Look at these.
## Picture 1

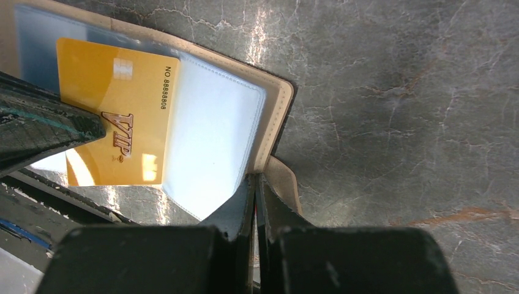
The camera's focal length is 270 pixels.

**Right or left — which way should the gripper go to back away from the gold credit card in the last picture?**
right

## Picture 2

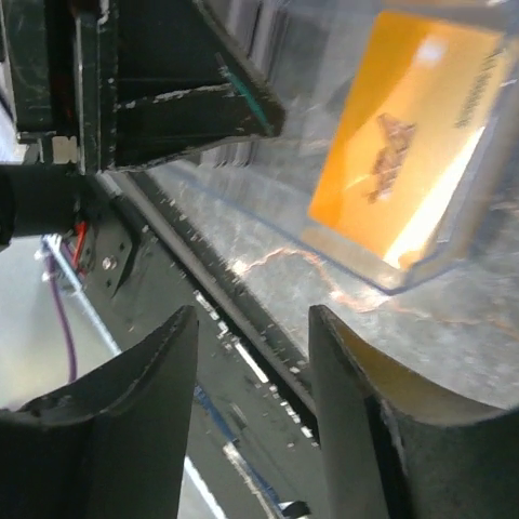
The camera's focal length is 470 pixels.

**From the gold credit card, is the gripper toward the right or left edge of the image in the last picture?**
left

